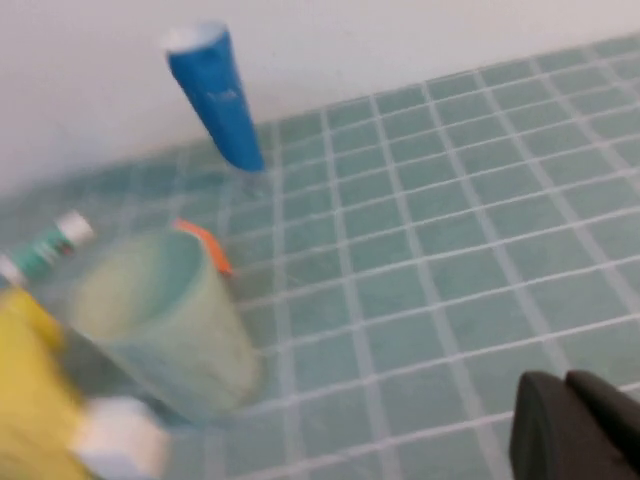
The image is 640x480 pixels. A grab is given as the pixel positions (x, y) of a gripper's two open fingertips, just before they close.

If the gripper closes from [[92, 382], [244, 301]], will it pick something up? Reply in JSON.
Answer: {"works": true}

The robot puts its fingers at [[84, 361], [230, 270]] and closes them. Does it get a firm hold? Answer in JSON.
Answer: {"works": true}

